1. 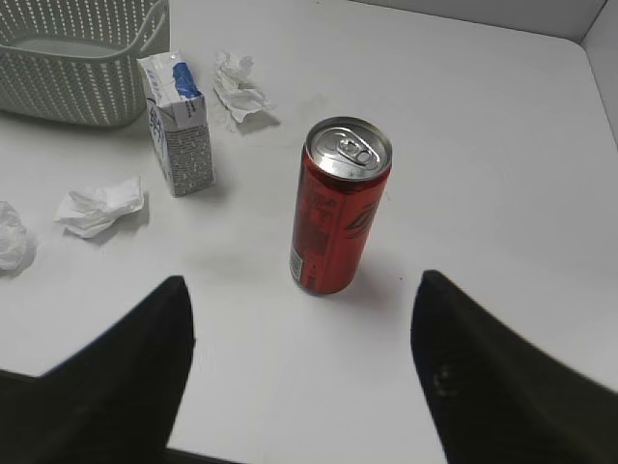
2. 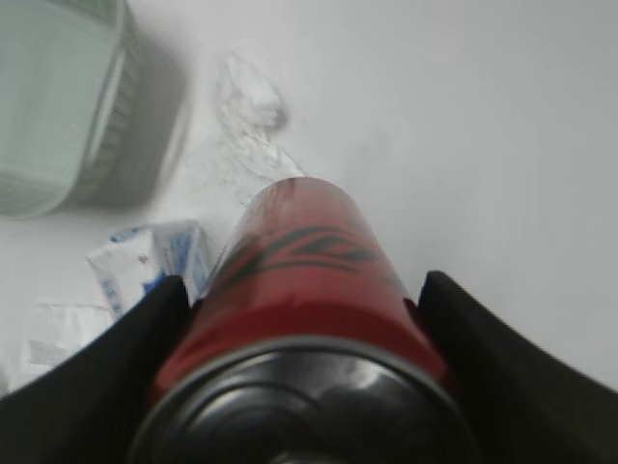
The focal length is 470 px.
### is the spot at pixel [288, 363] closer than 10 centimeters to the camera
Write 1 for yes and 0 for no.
1

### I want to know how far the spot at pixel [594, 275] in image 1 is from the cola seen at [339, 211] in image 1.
25.9 centimeters.

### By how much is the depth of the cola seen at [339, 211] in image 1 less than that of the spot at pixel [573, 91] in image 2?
7.1 centimeters.

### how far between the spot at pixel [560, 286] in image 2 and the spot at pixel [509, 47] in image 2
18.1 centimeters.

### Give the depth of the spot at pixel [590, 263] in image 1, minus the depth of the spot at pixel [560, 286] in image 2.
5.7 centimeters.

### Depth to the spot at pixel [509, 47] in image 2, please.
35.3 centimeters.

